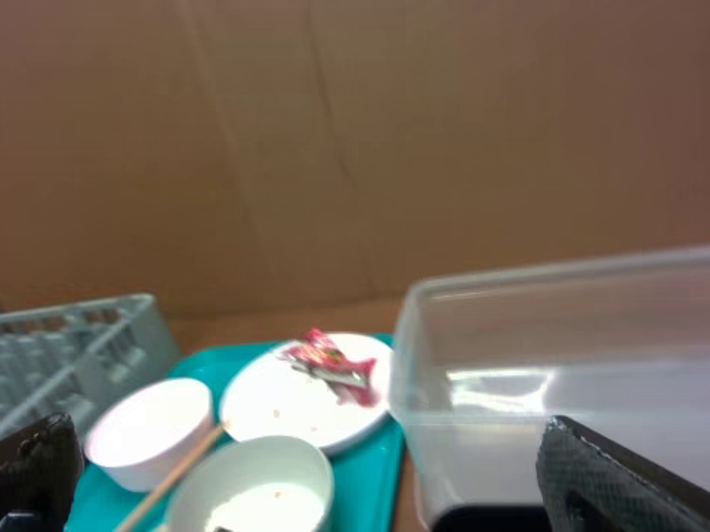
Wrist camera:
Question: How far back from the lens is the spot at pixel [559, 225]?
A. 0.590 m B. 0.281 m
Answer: A

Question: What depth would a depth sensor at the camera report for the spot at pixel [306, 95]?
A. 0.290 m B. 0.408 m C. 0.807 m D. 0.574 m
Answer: D

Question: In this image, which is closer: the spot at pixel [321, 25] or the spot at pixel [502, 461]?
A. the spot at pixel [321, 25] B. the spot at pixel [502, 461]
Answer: B

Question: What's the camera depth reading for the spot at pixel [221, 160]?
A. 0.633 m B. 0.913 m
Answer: A

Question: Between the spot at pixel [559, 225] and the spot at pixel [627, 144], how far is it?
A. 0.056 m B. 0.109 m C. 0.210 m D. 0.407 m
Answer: B

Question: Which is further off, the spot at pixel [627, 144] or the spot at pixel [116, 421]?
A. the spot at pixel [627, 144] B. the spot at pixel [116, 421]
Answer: A

